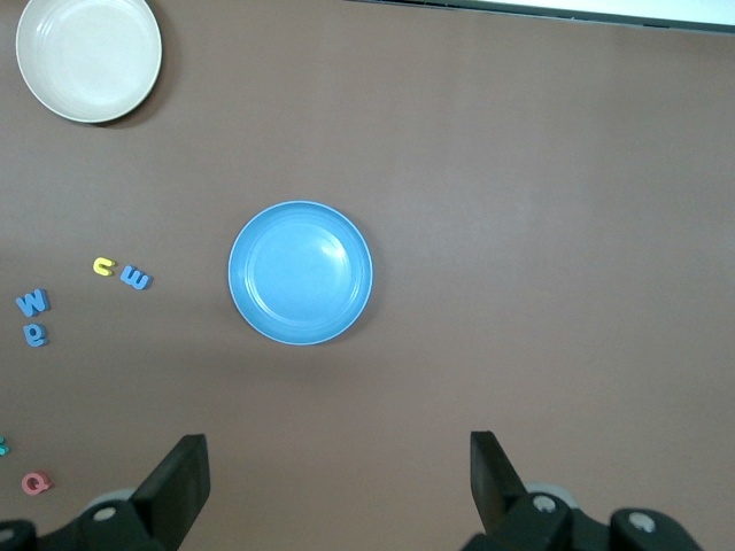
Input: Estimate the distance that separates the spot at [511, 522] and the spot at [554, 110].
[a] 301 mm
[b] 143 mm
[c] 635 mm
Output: [c] 635 mm
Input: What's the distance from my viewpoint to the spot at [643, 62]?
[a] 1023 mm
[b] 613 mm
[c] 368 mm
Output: [b] 613 mm
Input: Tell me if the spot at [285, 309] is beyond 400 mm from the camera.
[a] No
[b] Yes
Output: [b] Yes
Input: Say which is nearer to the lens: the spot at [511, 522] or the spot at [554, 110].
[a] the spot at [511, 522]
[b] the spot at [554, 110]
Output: [a] the spot at [511, 522]
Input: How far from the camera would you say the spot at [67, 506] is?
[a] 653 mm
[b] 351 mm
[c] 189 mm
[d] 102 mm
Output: [a] 653 mm
